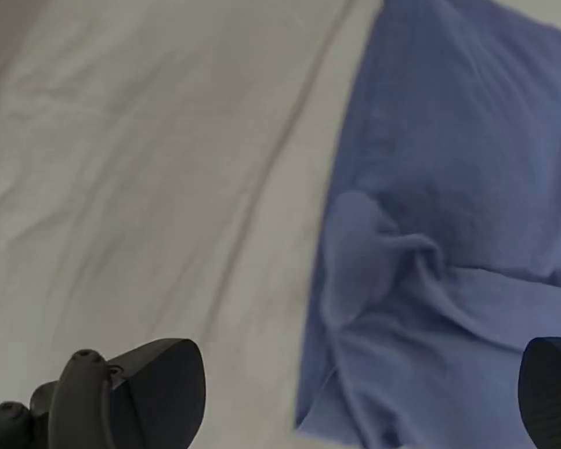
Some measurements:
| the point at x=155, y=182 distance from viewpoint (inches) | 8 |
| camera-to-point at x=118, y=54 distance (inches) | 9 |
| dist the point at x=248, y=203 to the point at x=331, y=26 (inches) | 6 |
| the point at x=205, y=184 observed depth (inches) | 8 |
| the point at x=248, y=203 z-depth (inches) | 8 |
